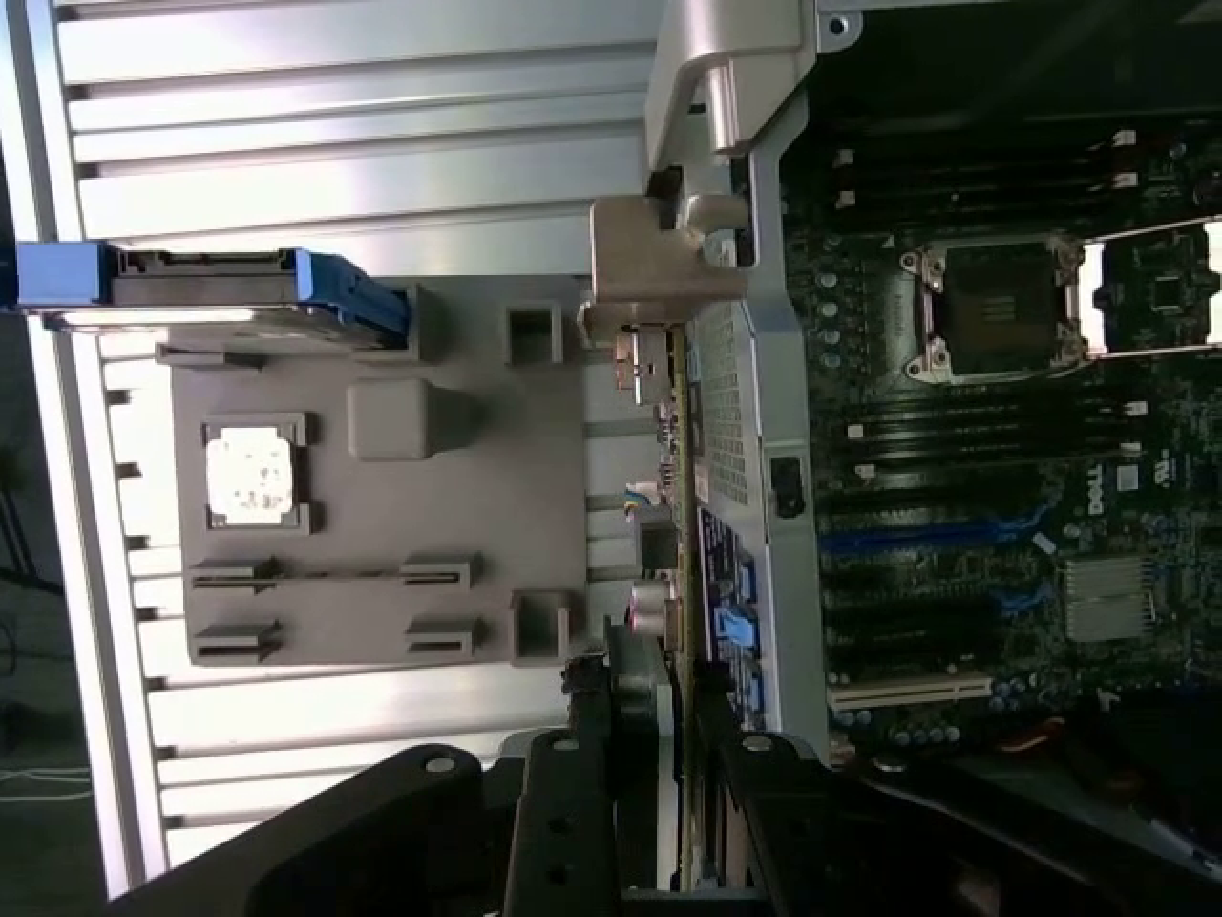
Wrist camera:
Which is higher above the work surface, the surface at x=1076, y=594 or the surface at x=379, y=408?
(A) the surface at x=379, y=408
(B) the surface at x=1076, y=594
A
